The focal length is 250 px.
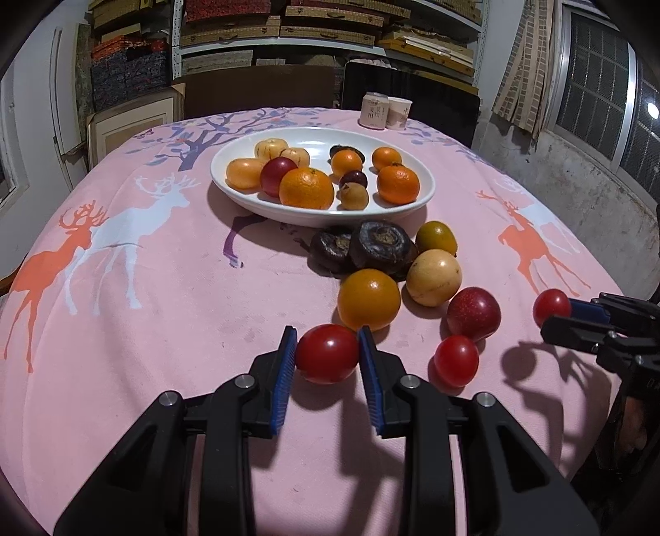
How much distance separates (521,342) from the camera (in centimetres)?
15.2

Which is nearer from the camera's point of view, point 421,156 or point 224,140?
point 224,140

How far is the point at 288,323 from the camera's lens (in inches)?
6.11

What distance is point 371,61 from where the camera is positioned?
1.094 metres

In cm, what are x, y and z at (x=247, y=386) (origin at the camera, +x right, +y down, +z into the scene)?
(-2.6, 3.7, 7.4)

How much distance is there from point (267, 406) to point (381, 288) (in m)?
0.091

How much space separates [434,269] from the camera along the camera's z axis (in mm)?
157

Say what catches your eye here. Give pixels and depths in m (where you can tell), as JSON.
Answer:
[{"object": "white oval ceramic dish", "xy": [421, 198]}, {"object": "small round red tomato", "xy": [327, 353], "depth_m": 0.105}, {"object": "paper cup", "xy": [398, 114], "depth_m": 0.525}, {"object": "round orange-yellow fruit", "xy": [368, 299], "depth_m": 0.138}]

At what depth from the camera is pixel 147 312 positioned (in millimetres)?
135

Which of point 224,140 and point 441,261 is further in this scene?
point 224,140

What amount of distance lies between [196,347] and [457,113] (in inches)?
73.18

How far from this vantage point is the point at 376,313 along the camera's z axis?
0.137 metres

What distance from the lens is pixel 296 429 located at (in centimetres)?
10.9

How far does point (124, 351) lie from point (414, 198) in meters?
0.280

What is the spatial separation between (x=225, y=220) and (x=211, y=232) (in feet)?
0.064

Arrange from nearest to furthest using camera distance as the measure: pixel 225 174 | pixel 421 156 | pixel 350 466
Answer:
1. pixel 350 466
2. pixel 225 174
3. pixel 421 156

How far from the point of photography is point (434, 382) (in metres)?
0.133

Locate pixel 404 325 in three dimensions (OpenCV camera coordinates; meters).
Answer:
(0.053, 0.037, 0.162)
